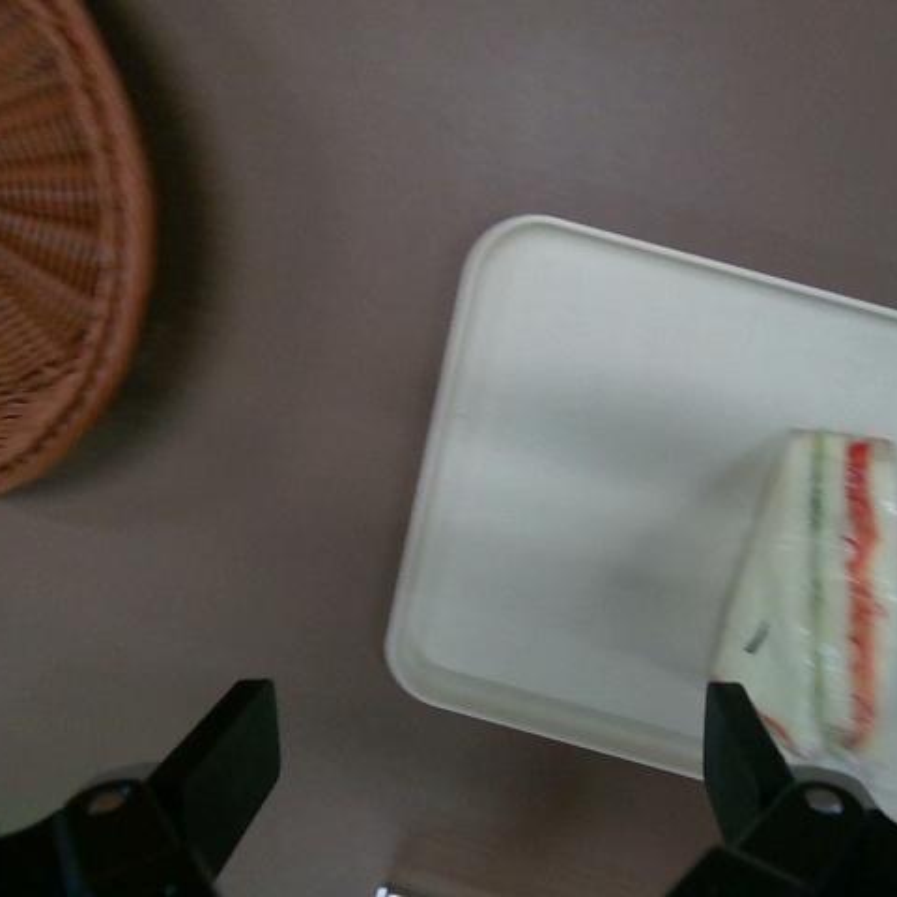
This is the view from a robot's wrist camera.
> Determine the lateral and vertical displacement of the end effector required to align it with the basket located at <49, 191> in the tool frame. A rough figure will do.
23 cm to the left and 15 cm up
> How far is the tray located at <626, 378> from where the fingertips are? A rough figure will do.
22 cm
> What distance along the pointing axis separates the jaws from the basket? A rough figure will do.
21 cm
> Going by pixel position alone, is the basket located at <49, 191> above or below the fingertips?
above
